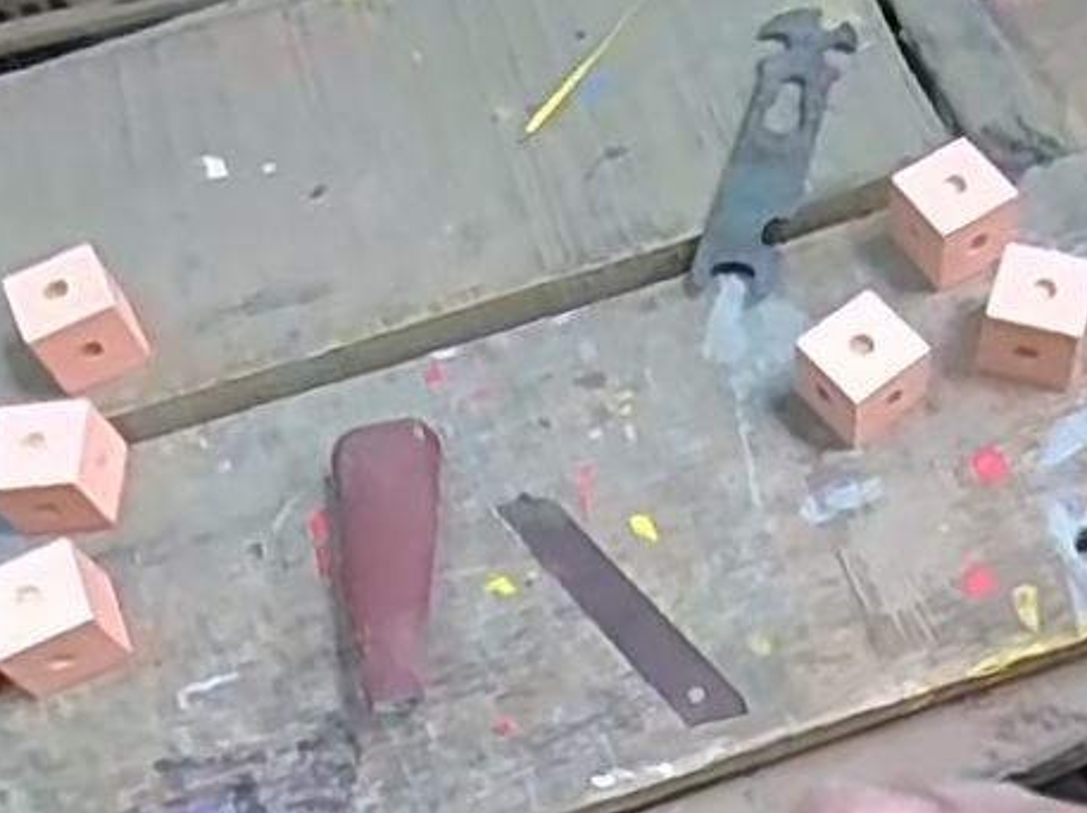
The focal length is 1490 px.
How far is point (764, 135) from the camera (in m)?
0.539
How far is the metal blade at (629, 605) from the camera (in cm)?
46.2
